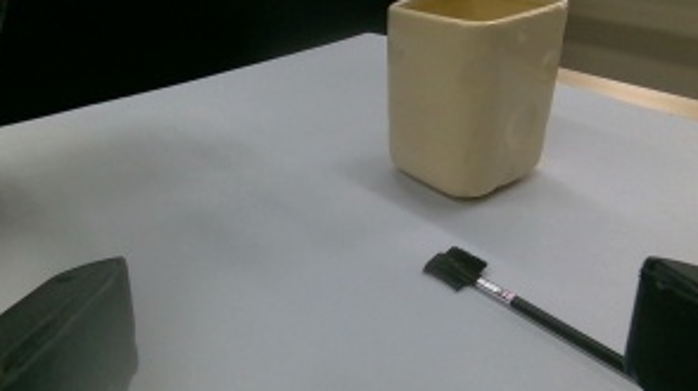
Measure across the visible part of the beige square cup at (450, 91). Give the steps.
Actual size: about 9.7 cm
Edge pixels: (388, 91), (551, 91)
Apparent size = 551 - 388 = 163 px
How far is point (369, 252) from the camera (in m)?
0.291
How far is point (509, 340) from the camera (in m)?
0.231
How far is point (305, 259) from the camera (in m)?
0.290
